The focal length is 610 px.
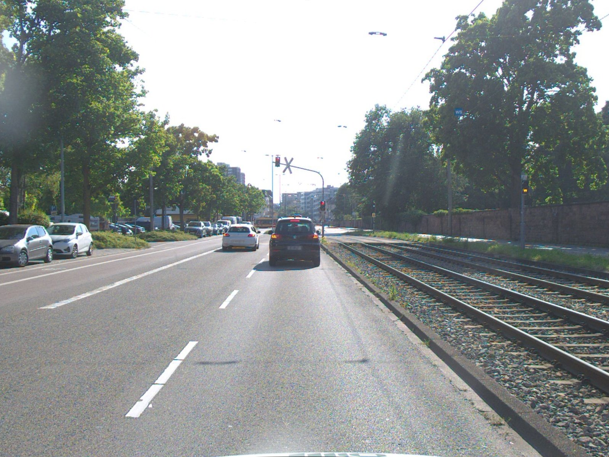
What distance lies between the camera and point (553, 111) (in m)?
37.7

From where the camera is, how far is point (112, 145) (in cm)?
3723

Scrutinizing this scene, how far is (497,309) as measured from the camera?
11.1 m

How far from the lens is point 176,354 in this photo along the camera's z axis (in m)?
6.98

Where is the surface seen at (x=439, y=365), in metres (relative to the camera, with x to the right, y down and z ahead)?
(1.44, 1.39, 6.58)

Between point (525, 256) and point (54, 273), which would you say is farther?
point (525, 256)

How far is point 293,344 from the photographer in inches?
299

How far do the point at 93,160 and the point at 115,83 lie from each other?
760 centimetres

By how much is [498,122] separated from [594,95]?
242 inches

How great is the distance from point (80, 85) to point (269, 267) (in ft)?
49.5

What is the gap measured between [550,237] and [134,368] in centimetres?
3215

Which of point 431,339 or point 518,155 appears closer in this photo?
point 431,339

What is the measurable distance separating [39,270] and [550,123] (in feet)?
93.8

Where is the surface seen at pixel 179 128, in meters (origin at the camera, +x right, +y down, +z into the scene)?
(-13.83, -10.55, 67.79)

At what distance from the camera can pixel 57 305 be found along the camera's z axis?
10.9 metres

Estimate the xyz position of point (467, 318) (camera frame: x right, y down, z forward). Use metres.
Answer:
(2.61, 1.38, 9.86)

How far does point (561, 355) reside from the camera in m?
6.97

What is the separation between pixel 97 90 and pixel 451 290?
2164cm

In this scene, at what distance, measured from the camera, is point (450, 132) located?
40952 millimetres

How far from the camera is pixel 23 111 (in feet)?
87.8

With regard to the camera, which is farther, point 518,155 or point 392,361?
point 518,155

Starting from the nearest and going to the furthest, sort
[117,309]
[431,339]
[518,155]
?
[431,339]
[117,309]
[518,155]

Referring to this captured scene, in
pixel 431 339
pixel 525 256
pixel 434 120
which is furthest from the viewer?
pixel 434 120
